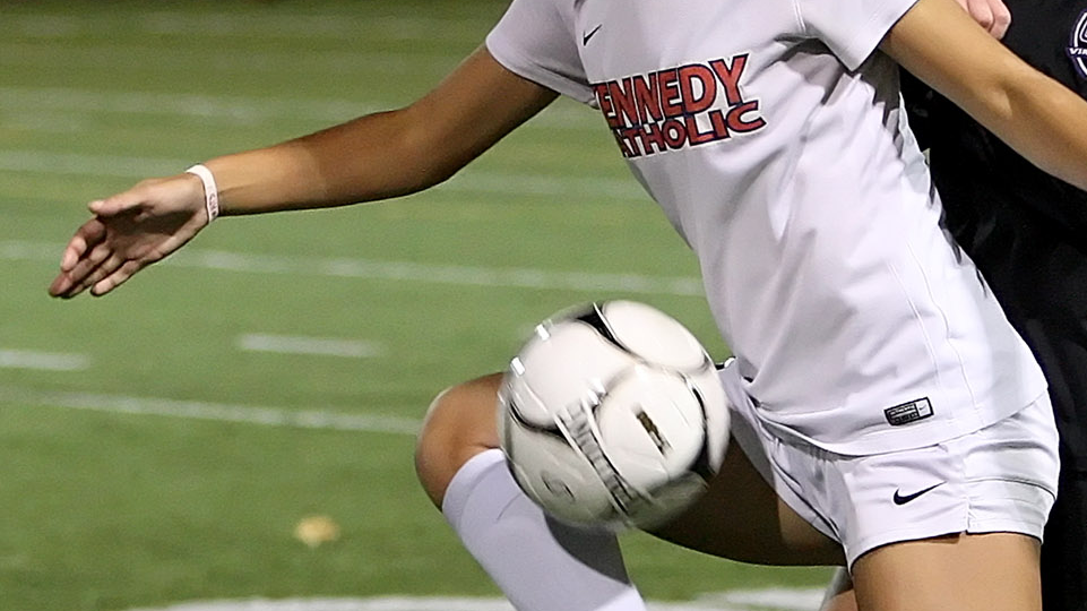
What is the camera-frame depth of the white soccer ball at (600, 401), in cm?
885.2
